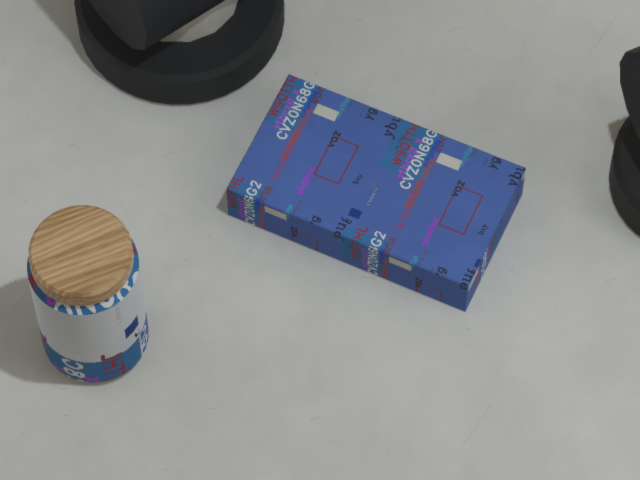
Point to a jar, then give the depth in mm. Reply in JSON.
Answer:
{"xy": [88, 293], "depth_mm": 1541}

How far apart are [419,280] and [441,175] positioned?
0.069m

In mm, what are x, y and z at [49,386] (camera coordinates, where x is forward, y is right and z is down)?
(1647, -169, 92)

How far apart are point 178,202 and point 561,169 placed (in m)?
0.250

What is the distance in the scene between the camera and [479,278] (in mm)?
1671

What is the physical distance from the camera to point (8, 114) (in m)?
1.737

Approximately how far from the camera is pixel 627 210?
1.681 m

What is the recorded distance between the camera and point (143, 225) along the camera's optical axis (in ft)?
5.575

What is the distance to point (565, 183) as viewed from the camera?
171.3cm

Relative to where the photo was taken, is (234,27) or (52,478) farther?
(234,27)

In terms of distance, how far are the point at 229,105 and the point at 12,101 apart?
144mm

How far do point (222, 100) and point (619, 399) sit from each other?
0.331 meters

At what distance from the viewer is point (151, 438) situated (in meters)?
1.631

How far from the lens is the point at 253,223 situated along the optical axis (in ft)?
5.564

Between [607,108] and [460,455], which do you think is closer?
[460,455]

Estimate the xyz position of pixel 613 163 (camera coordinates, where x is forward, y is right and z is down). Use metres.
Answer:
(1.684, 0.188, -0.049)

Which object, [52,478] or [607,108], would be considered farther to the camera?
[607,108]

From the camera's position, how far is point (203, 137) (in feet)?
5.673
